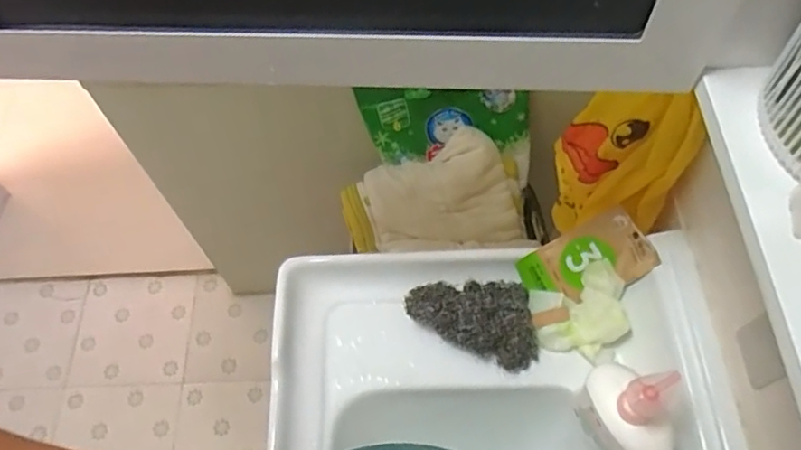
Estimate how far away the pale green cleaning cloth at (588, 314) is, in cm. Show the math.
Edges: (609, 261), (543, 348)
Actual span ≈ 12.5 cm
Apparent span = sqrt((609 - 543)^2 + (348 - 261)^2) = 109 px
Focal length ≈ 590 px
Distance from the camera = focal length * actual span / apparent span = 590 * 12.5 / 109 = 67.7 cm
